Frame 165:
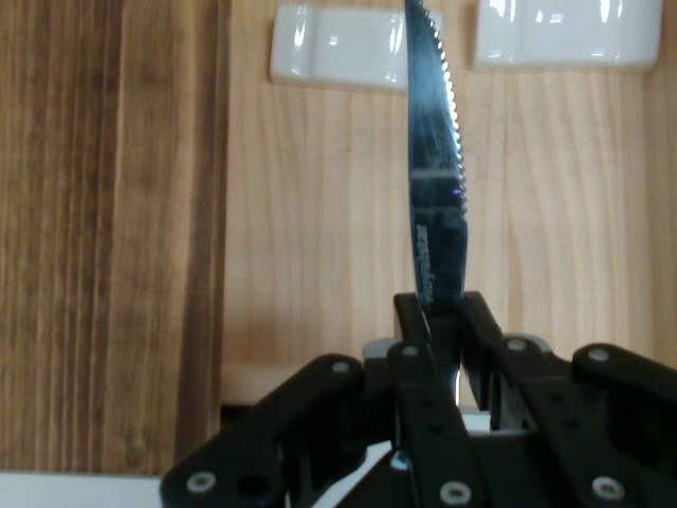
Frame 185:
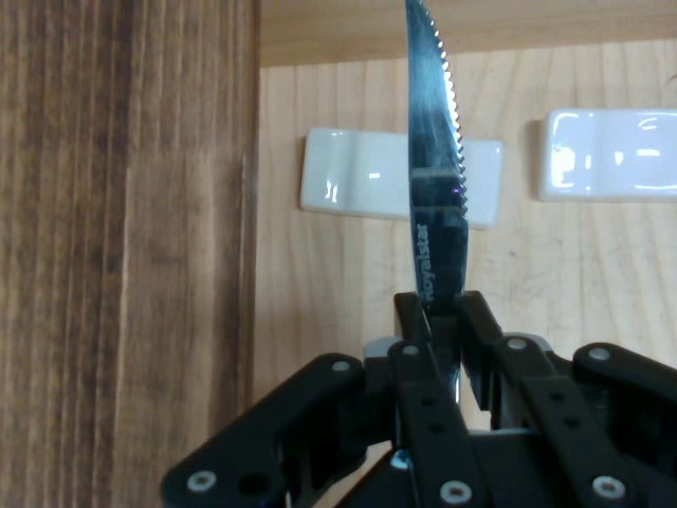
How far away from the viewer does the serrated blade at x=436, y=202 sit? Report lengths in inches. 7.1
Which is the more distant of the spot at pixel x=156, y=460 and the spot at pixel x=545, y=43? spot at pixel x=545, y=43
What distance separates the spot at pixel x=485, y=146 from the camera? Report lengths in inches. 12.7
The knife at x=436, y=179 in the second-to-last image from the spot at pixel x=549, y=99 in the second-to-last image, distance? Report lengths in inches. 9.6
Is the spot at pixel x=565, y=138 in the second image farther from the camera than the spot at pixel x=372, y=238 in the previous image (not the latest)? no
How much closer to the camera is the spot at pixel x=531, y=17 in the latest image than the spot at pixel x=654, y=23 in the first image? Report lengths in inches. 2.5
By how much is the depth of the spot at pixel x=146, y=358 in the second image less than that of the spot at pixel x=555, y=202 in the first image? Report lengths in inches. 5.4
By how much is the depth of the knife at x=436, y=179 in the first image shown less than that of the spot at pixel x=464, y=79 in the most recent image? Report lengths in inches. 6.7
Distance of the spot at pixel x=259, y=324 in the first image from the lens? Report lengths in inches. 15.5
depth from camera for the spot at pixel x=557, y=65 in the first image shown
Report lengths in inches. 15.0
